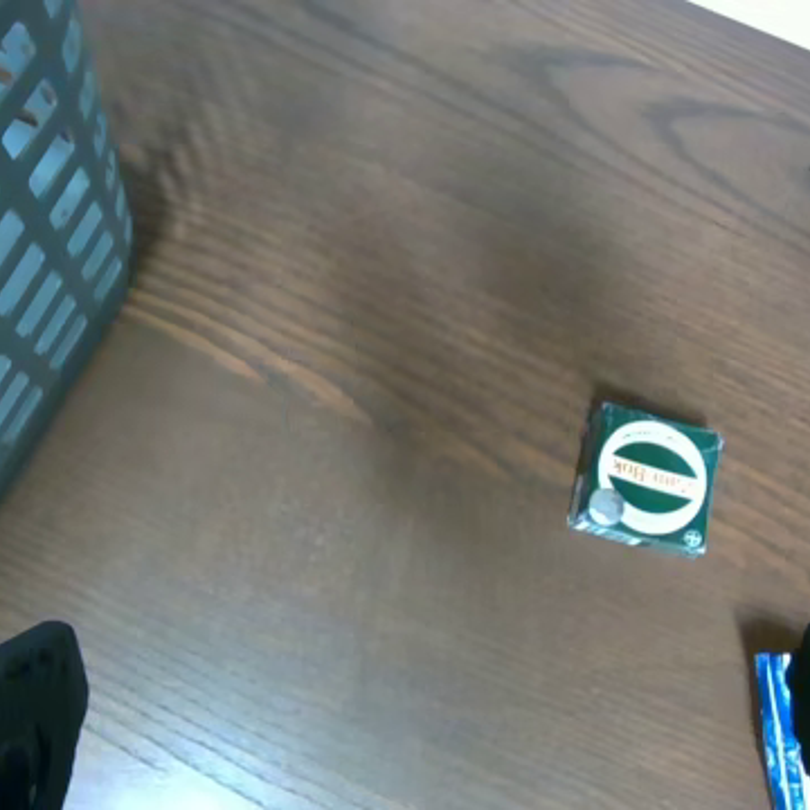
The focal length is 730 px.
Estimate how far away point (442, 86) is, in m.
0.443
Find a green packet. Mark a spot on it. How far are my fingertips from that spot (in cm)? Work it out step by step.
Where the fingertips would meet: at (424, 665), depth ≈ 9.5 cm
Green packet: at (646, 453), depth ≈ 35.9 cm
Forward = object depth - fingertip depth = 35.9 - 9.5 = 26.4 cm
Right of the fingertips ≈ 10.7 cm
Down from the fingertips ≈ -1.1 cm
Total distance = √(forward² + right² + down²) = √(26.4² + 10.7² + (-1.1)²) = 28.5 cm
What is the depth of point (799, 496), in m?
0.392
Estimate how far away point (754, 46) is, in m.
0.480
